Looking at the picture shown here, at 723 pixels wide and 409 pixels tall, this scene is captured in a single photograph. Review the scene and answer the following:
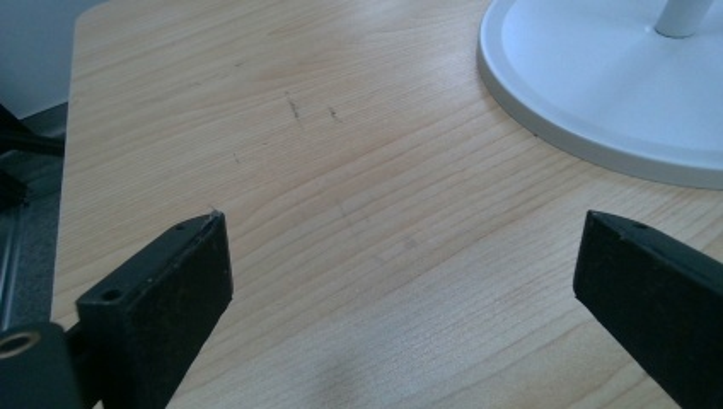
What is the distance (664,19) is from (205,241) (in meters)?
0.26

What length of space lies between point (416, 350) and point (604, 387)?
0.211 ft

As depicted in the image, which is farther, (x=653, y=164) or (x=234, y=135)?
(x=234, y=135)

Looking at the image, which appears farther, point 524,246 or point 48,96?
point 48,96

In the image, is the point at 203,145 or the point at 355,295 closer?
the point at 355,295

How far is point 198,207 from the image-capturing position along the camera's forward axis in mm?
202

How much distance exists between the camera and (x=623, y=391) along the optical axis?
12.4 cm

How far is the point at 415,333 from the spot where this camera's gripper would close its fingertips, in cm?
5.5

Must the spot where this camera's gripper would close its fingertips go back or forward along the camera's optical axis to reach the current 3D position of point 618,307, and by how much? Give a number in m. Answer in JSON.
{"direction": "back", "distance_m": 0.035}

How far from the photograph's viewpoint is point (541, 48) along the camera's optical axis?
0.710ft

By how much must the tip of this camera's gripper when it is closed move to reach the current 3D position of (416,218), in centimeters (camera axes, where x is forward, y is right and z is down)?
(6.2, 1.6, -0.1)

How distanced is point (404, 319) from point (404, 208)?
0.05 m

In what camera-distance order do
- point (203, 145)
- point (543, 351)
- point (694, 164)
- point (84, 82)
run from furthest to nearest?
point (84, 82)
point (203, 145)
point (694, 164)
point (543, 351)

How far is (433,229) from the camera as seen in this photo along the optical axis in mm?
171

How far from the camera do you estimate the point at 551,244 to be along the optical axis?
158mm

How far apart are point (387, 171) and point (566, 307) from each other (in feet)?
0.33

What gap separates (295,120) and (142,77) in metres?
0.15

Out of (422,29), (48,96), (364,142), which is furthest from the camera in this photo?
(48,96)

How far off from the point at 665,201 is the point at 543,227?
2.12 inches

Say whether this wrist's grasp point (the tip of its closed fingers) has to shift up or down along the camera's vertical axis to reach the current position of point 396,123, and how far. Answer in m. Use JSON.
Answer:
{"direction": "up", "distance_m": 0.054}

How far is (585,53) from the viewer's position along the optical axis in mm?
208

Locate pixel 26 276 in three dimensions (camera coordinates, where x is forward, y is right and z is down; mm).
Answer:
(994, -907, 195)

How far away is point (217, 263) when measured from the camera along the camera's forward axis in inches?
3.38

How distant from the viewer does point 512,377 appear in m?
0.13

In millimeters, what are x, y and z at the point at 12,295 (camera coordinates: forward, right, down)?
(967, -918, 239)

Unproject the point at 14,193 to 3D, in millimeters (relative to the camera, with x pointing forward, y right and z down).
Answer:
(1116, -1055, -35)

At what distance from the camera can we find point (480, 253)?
16.0cm
